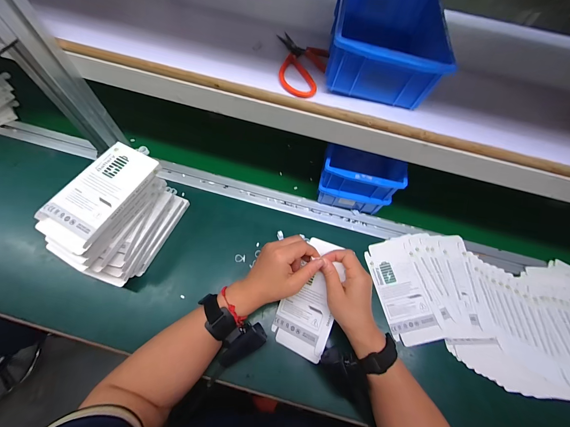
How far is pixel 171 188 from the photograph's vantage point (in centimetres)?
48.3

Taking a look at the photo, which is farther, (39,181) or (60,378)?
(60,378)

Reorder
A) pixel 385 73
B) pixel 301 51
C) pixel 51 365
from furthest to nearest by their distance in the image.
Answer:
pixel 51 365 → pixel 301 51 → pixel 385 73

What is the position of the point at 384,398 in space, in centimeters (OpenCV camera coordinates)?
(13.0, 24.2, 33.2)

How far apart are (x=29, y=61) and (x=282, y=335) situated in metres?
0.50

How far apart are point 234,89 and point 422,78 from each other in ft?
0.73

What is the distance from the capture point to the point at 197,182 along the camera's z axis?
0.52 metres

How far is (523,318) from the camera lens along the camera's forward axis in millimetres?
422

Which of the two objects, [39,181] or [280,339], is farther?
[39,181]

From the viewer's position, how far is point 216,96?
47.4 centimetres

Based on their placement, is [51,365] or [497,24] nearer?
[497,24]

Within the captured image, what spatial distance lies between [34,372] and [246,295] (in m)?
1.03

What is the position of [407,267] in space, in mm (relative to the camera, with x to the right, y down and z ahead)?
(222, 99, 461)

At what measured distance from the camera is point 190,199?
0.50m

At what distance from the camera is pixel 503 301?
1.426ft

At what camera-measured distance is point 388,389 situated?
1.081 feet

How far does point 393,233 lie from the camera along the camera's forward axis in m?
0.50

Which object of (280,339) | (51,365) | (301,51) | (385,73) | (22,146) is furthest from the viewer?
(51,365)

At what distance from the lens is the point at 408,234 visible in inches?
19.23

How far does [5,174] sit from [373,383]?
0.74 metres

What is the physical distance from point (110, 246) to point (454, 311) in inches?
21.73

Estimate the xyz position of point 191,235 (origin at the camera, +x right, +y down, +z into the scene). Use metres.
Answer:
(-0.180, 0.042, 0.486)

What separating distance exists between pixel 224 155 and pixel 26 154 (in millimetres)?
395
